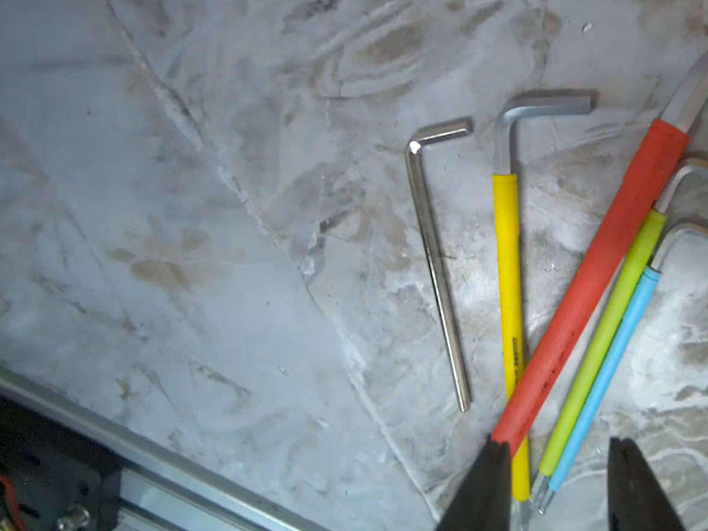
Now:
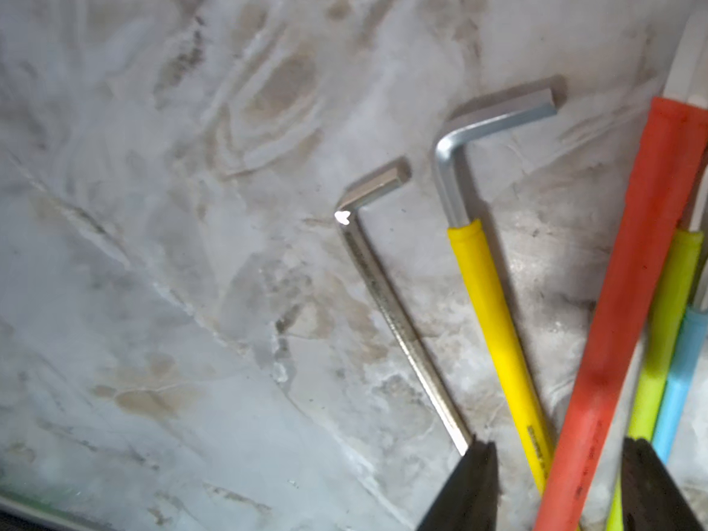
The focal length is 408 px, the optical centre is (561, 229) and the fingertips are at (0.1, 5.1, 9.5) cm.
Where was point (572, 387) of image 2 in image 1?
[550, 317]
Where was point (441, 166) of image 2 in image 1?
[502, 129]
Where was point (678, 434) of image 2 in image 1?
[619, 367]
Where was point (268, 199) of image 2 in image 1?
[351, 122]
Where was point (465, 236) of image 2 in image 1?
[506, 181]
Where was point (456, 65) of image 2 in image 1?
[528, 64]
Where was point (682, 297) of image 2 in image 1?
[644, 260]
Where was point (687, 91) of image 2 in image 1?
[676, 120]
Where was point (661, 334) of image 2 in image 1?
[625, 282]
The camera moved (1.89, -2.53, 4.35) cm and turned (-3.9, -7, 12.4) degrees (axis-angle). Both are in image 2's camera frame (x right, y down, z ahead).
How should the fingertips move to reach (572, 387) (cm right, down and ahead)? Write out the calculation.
Same point in image 1: (550, 317)
Lens distortion: small
With the camera's turn undone = (550, 317) rotated by (3.9, 7, -12.4) degrees = (616, 284)
Parallax in y = 284 - 387 = -103 px
Pixels from centre = 284 - 229 = 55 px
Depth = (focal length * move down - pixels from centre * move ahead) / parallax = (408 * (-2.53) - 55 * 4.35) / (-103) = (-1032.24 - 239.25) / (-103) = -1271.49 / (-103) = 12.3 cm
Right of the camera ≈ 0.3 cm
Down from the camera ≈ 4.5 cm
Offset = (right, down, depth) - fingertips = (0.3, 4.5, 12.3) - (0.1, 5.1, 9.5) = (0.2, -0.6, 2.8) cm
Is that point where the fingertips would close? no
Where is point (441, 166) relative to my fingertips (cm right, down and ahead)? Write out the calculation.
Same point in image 1: (502, 129)
Lens distortion: small
With the camera's turn undone = (502, 129) rotated by (3.9, 7, -12.4) degrees = (528, 111)
Parallax in x = 528 - 441 = 87 px
Pixels from centre = 528 - 561 = -33 px
Depth = (focal length * move right - pixels from centre * move ahead) / parallax = (408 * 1.89 - (-33) * 4.35) / 87 = (771.12 - (-143.55)) / 87 = 914.67 / 87 = 10.5 cm
Right of the camera = (x - centre x) * depth / focal length = (441 - 561) * 10.5 / 408 = -3.1 cm
Down from the camera = (y - centre y) * depth / focal length = (166 - 229) * 10.5 / 408 = -1.6 cm
Offset = (right, down, depth) - fingertips = (-3.1, -1.6, 10.5) - (0.1, 5.1, 9.5) = (-3.2, -6.7, 1.0) cm
Is that point where the fingertips would close? no
